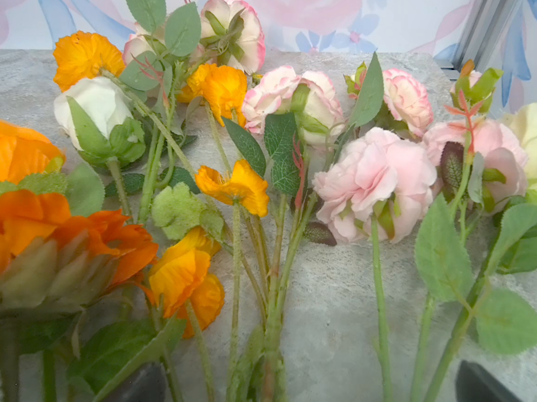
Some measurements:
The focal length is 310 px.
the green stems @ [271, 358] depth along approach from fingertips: 4 cm.
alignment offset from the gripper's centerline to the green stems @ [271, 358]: 2 cm left, then 4 cm down.
